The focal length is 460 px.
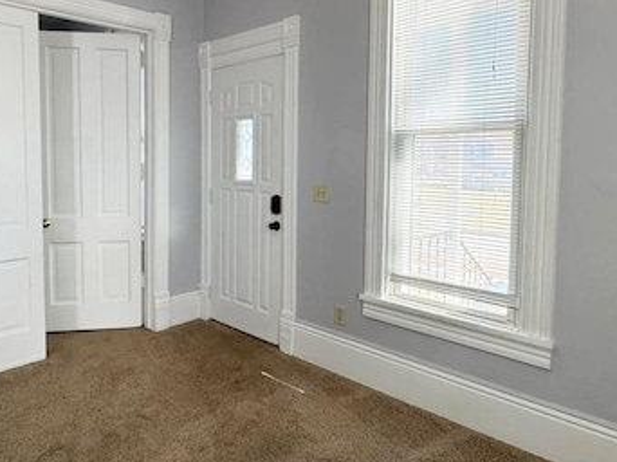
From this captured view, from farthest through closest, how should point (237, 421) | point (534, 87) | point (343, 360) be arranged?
1. point (343, 360)
2. point (237, 421)
3. point (534, 87)

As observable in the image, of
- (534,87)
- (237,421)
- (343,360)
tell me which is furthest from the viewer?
(343,360)

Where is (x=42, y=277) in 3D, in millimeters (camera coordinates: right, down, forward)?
(-1795, 297, 3002)

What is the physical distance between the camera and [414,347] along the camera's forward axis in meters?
2.67

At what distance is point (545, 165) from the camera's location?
6.90 ft

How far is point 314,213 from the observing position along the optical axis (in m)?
3.04

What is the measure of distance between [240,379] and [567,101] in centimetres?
229

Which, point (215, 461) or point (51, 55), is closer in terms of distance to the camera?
point (215, 461)

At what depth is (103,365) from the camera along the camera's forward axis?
9.90 feet

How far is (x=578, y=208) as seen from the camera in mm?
2062

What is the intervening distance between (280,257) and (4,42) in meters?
2.25

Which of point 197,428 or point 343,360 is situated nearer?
point 197,428

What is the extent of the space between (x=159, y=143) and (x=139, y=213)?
1.92 feet

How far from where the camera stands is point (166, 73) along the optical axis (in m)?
3.39

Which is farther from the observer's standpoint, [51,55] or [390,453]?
[51,55]

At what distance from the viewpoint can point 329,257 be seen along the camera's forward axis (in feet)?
9.84

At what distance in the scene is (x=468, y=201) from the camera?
7.92 ft

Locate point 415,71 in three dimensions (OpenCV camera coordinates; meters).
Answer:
(0.58, -0.89, 2.51)

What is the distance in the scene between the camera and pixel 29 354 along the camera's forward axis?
3018 mm

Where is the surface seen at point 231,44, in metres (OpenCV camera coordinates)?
(-0.60, -1.44, 3.35)

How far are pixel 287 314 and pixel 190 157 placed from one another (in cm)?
149

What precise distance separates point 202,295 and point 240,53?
6.53ft

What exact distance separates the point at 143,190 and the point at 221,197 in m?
0.61
